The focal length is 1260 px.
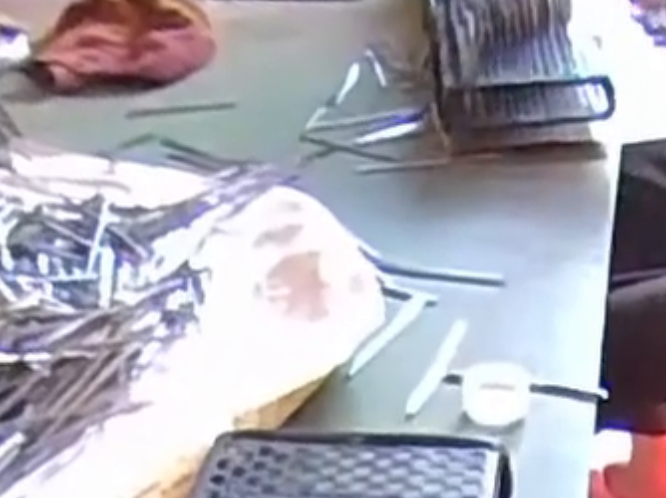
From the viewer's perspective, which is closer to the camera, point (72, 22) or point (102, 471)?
point (102, 471)

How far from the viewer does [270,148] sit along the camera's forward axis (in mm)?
1305

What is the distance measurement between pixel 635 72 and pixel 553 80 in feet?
0.405

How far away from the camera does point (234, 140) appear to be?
1.276m

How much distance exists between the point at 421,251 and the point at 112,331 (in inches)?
9.50

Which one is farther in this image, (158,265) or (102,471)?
(158,265)

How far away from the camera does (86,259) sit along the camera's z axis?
0.959 metres

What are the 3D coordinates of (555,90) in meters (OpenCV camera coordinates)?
(0.198, -0.142, 1.114)

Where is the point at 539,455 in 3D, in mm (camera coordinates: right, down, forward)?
(123, 124, 749)

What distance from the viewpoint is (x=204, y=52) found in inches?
52.78

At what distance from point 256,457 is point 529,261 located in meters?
0.359

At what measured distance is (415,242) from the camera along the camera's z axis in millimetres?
957

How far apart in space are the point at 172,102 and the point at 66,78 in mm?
143

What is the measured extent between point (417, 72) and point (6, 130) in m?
0.406

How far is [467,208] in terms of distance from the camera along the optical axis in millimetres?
1003

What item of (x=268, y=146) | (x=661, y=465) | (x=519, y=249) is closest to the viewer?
(x=519, y=249)

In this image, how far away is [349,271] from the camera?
2.791 feet

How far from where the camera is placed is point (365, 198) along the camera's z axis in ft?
3.455

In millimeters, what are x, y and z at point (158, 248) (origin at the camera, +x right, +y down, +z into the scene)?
(-130, -1, 982)

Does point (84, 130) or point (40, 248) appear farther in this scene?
point (84, 130)

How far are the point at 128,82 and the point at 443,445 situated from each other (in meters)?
0.804

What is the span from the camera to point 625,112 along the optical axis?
129.4 centimetres

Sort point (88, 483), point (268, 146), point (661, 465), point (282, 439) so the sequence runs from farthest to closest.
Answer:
point (661, 465) > point (268, 146) > point (88, 483) > point (282, 439)
